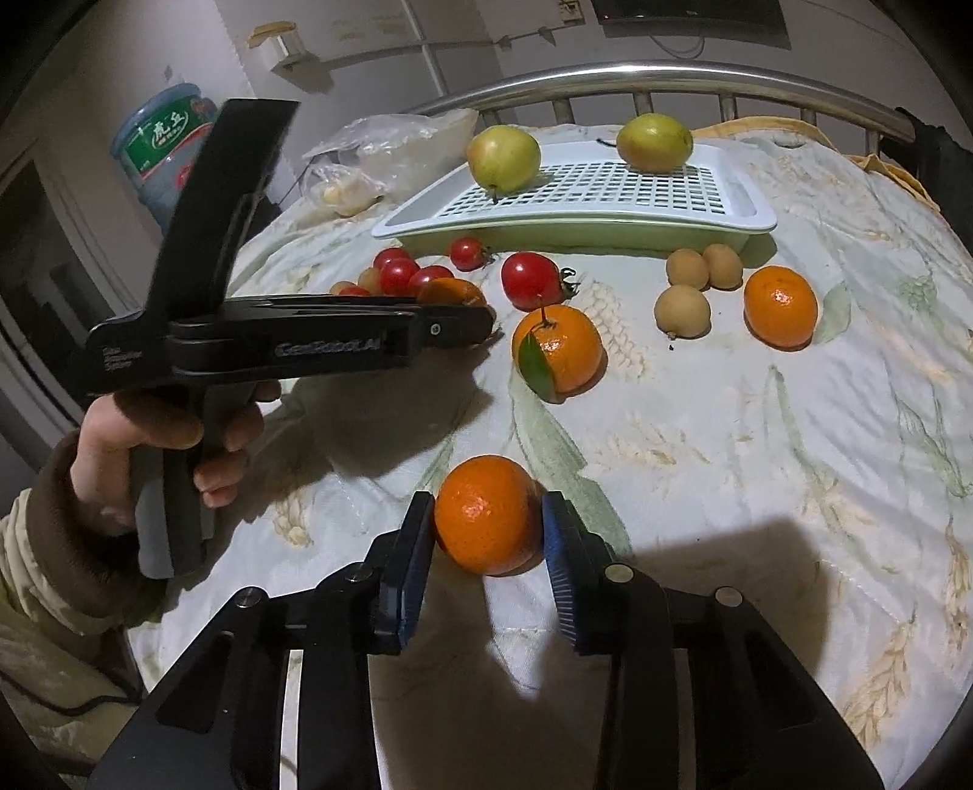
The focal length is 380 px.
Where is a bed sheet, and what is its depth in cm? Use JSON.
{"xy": [748, 431], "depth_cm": 11.7}
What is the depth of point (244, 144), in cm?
7.7
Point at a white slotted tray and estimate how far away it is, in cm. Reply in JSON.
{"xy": [585, 182], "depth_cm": 30.8}
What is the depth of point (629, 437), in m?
0.134
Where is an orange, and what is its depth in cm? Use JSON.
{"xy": [488, 508], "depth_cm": 10.1}
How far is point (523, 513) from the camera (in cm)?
10.4
